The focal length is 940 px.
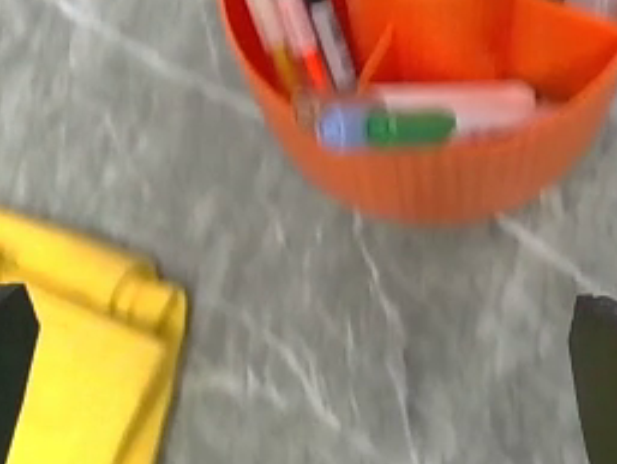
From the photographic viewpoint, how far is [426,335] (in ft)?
1.24

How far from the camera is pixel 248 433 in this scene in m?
0.38

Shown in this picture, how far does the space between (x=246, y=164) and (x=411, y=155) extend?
0.433 ft

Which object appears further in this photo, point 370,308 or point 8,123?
point 8,123

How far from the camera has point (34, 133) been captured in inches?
17.26

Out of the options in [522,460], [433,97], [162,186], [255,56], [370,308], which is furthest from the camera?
[162,186]

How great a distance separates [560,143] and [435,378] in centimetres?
11.0

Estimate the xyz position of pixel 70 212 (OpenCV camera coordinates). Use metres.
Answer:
(-0.106, -0.009, 0.423)

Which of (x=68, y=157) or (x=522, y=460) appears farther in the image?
(x=68, y=157)

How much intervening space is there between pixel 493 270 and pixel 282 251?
88mm

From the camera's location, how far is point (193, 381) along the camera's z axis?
39.0 cm

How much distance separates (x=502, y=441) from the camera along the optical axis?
361mm

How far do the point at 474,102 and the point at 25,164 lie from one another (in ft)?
0.74

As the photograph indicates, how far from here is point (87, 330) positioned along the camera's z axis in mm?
377

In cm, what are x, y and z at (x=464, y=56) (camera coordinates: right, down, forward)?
(5.4, -6.1, 32.2)

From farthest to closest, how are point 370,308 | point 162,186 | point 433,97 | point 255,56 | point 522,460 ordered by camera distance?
point 162,186 > point 370,308 > point 522,460 > point 255,56 > point 433,97

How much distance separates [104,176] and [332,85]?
127 millimetres

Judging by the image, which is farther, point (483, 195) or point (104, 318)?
point (104, 318)

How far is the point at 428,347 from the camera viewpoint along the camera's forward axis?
37.6 centimetres

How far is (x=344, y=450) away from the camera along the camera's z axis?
37.1 cm

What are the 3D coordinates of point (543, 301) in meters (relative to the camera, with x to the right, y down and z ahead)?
(0.094, 0.028, 0.373)

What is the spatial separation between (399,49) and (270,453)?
6.57 inches

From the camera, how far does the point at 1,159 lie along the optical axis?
0.44 metres
